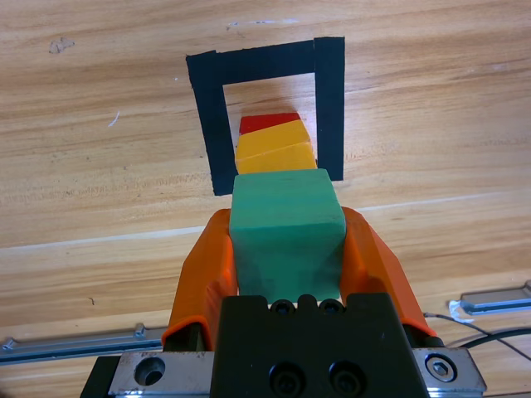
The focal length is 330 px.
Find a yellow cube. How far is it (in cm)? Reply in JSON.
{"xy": [280, 147], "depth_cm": 16.0}
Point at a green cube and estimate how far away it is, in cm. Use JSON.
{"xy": [286, 228], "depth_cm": 11.1}
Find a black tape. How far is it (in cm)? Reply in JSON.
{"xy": [212, 70], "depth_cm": 21.4}
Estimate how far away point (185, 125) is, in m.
0.231
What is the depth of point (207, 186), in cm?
25.5
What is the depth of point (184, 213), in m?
0.267
